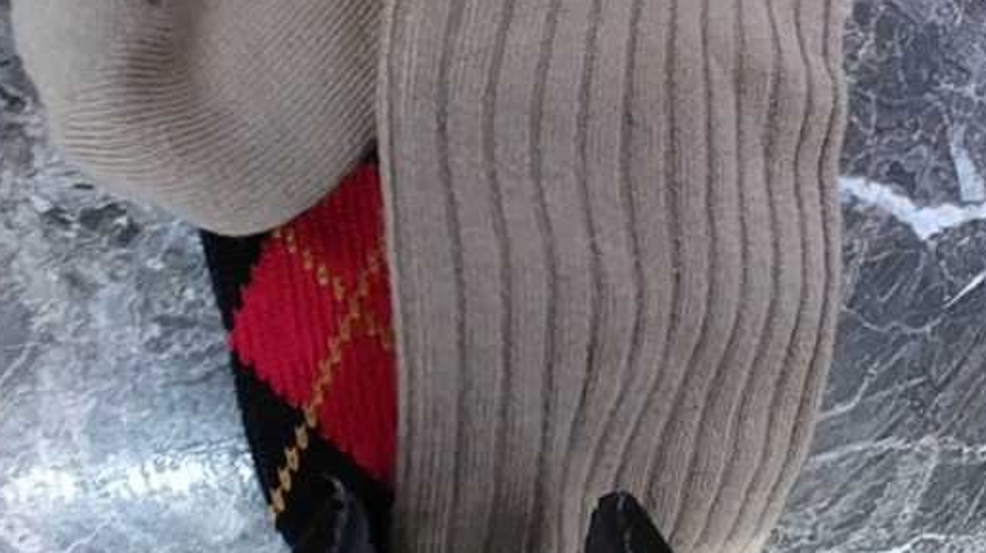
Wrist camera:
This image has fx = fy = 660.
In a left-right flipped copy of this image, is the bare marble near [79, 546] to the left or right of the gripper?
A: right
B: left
A
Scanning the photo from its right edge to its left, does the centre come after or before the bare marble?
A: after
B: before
B
